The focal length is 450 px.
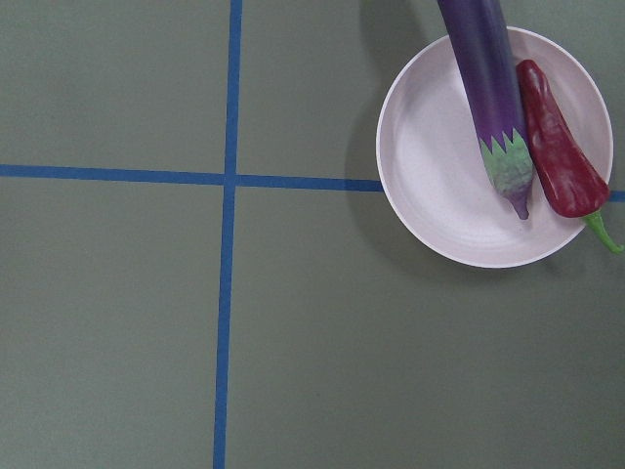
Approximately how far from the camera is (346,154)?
0.40 meters

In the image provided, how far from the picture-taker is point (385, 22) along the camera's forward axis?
1.305 ft

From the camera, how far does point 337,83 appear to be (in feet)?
1.30

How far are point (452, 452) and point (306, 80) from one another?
353 millimetres

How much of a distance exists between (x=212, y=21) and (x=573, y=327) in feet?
1.37

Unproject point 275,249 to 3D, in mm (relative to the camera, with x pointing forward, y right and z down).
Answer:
(395, -32, 12)

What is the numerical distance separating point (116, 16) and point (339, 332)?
13.19 inches

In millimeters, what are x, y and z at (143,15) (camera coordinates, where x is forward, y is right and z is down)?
(390, -146, -191)

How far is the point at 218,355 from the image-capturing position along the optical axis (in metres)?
0.39

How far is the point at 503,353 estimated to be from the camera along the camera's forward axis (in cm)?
40.3

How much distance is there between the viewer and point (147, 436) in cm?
39.2

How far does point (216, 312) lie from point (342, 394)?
0.432 feet

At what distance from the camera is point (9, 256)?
0.39 meters

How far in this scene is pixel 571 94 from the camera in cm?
38.0

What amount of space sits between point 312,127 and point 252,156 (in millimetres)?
59

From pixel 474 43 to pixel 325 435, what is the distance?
0.34 metres

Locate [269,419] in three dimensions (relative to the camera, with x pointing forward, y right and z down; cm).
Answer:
(39.6, -3.8, 16.0)

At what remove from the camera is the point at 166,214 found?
1.286ft
